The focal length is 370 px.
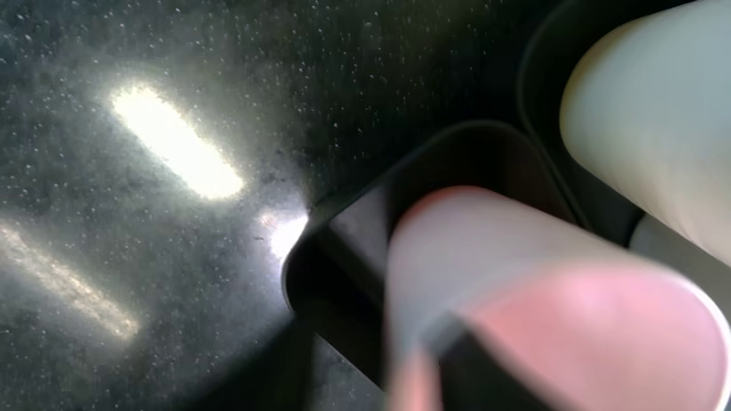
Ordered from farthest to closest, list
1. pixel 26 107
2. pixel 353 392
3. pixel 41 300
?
pixel 353 392, pixel 41 300, pixel 26 107

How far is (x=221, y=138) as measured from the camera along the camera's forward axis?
5.59 inches

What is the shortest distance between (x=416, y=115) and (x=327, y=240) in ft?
0.210

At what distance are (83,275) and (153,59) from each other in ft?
0.305

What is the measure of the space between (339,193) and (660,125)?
0.351ft

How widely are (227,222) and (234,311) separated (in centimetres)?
4.3

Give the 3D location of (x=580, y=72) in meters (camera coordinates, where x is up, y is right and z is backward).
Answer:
(0.049, 0.082, -0.135)

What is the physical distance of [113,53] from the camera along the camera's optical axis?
127 millimetres

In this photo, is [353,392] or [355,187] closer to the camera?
[355,187]

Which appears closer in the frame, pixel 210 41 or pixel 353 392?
pixel 210 41

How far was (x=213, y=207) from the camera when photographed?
0.150m

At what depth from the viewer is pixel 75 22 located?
0.123m

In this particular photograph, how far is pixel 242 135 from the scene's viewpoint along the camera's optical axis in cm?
14.3

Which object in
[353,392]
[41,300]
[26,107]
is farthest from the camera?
[353,392]

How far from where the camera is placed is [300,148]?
14.8 cm

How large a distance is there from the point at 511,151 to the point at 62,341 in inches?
8.26

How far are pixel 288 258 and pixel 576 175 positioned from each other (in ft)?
0.422

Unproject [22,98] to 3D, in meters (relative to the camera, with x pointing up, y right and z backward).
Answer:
(0.038, -0.117, -0.128)

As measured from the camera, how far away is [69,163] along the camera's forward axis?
0.449ft

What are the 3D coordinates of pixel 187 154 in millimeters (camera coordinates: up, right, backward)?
(20, -65, -142)

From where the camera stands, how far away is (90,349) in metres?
0.163

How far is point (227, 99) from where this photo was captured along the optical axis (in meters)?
0.138

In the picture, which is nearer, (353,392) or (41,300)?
(41,300)
